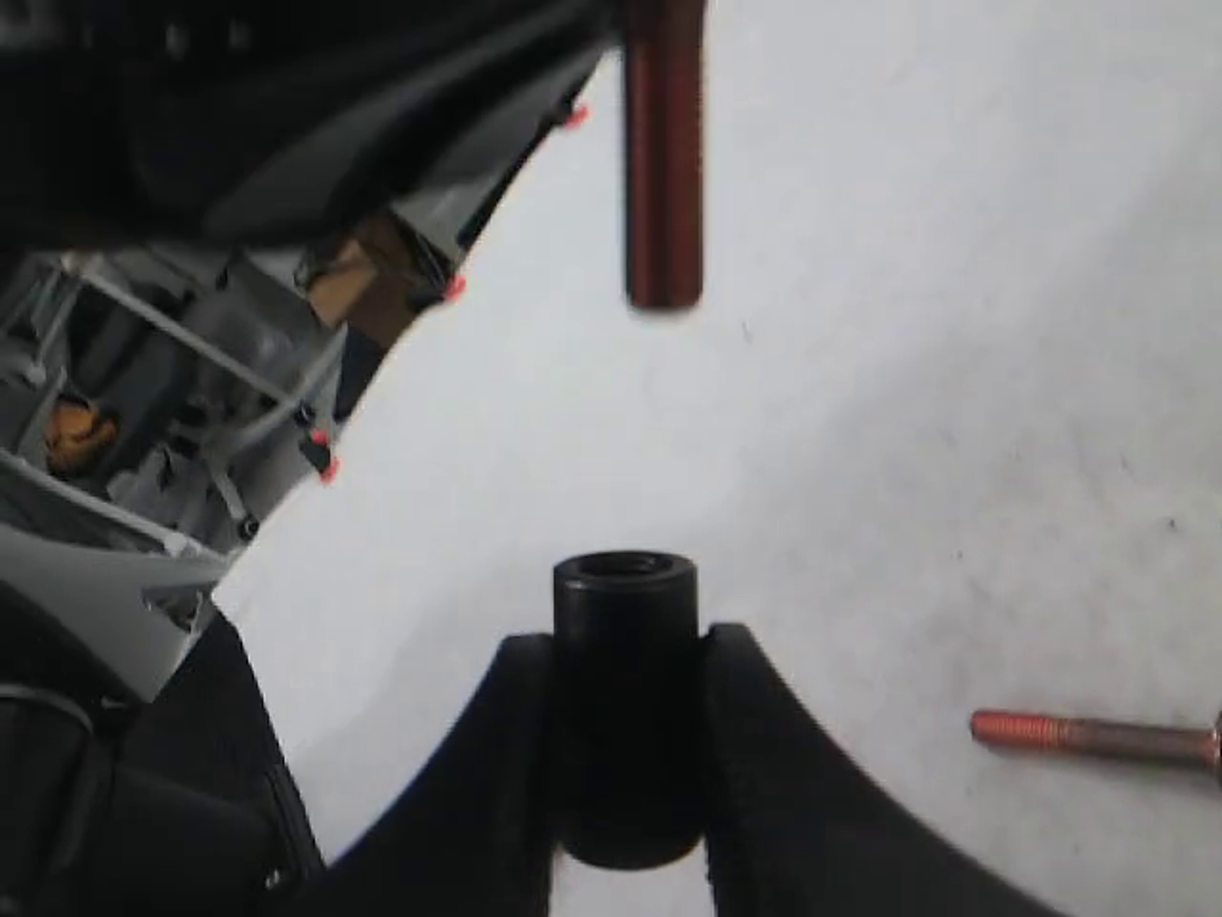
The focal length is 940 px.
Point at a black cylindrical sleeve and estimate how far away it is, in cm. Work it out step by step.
Pixel: (629, 709)
Edges: (625, 551), (628, 868)
Size in the image = sqrt((628 - 625)^2 + (868 - 551)^2) = 317 px
Real size ≈ 3.7 cm
Depth = focal length * real size / size in the image = 940 * 3.7 / 317 = 11.0 cm
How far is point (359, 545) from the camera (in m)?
0.56
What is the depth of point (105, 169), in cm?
12.8
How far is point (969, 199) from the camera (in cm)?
37.8
